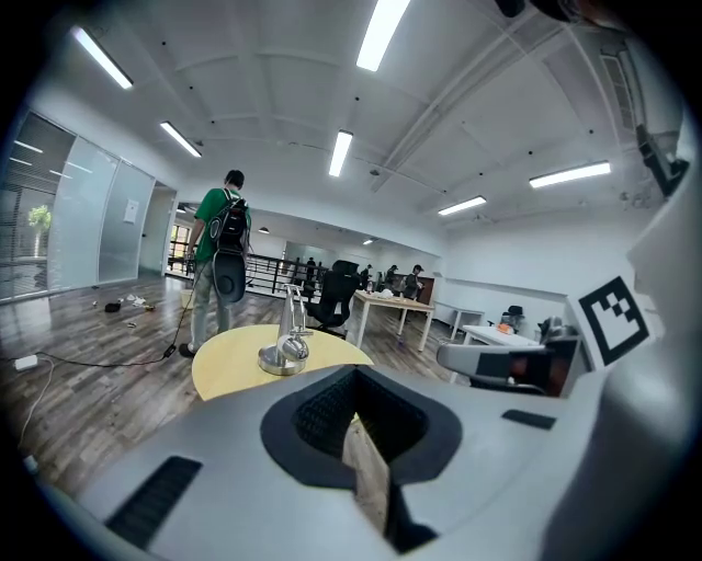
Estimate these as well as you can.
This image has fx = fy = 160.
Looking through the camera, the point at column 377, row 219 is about 442 cm away.
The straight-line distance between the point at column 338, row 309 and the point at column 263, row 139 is 389 cm.
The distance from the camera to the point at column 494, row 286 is 339 cm.
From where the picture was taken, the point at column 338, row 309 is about 209 cm away.
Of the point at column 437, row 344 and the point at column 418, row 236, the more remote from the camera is the point at column 418, row 236.
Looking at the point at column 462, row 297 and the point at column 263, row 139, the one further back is the point at column 462, row 297.
